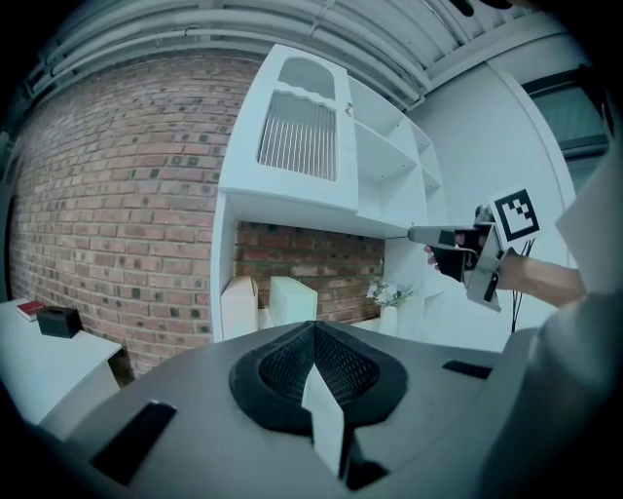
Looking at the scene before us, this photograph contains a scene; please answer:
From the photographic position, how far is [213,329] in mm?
222

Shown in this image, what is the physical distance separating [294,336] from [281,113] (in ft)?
1.397

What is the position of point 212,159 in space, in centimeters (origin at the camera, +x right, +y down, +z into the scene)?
(-40.2, -35.9, 47.1)

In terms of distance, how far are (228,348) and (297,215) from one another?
0.368 meters

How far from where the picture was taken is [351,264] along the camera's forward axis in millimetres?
728

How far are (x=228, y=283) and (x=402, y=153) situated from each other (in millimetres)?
760

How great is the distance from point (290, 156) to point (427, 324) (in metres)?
1.027

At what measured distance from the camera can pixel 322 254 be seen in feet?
2.165

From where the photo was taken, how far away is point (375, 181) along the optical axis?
72.8cm

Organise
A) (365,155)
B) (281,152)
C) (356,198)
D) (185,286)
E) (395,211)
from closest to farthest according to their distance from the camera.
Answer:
(281,152)
(356,198)
(185,286)
(365,155)
(395,211)

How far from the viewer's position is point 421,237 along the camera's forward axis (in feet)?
0.624

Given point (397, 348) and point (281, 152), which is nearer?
point (397, 348)

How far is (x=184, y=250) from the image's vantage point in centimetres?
43.4

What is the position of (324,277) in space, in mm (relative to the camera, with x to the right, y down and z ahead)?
(54, 131, 663)

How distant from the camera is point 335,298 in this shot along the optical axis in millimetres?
685

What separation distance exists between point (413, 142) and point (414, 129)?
196mm

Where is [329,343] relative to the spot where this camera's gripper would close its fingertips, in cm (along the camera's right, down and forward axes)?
(0.3, 0.9, -2.3)

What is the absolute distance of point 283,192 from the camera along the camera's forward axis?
26.7 cm

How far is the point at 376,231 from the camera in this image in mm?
565

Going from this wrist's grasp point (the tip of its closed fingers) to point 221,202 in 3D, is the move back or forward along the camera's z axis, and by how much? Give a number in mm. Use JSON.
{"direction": "forward", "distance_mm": 126}

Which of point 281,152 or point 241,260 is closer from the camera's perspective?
point 281,152

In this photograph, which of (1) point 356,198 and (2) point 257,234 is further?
(2) point 257,234

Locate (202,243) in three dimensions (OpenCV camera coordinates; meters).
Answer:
(-0.399, -0.020, 0.463)

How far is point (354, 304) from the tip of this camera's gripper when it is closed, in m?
0.704

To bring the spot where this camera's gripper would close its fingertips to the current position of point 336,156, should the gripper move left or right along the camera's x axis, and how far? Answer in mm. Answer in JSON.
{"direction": "right", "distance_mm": 50}

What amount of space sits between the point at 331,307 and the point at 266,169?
63.1cm

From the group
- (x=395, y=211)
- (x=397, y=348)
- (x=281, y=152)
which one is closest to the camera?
(x=397, y=348)
